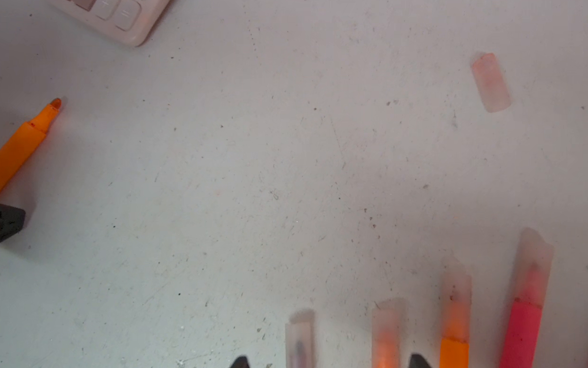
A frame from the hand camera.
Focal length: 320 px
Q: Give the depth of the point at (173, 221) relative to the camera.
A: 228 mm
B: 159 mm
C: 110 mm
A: A
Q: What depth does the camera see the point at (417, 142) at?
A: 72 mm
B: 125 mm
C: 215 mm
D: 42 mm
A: C
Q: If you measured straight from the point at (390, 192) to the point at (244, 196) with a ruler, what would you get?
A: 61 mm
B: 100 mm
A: B
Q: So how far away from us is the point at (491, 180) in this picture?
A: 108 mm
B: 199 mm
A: B
